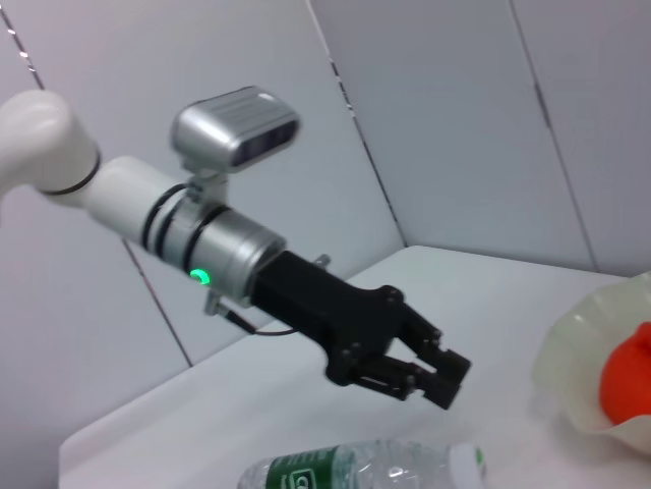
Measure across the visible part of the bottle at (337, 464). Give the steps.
Actual span ≈ 17.0 cm
Edges: (255, 464), (484, 464)
Span in the image = 484 - 255 = 229 px
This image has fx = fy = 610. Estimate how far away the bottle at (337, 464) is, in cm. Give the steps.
Depth = focal length * actual span / span in the image = 610 * 17.0 / 229 = 45.3 cm
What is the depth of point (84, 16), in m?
0.810
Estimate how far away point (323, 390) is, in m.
0.670
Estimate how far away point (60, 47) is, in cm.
80.0
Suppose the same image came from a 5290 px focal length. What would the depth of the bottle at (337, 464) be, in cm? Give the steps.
Depth = focal length * actual span / span in the image = 5290 * 17.0 / 229 = 392.7 cm
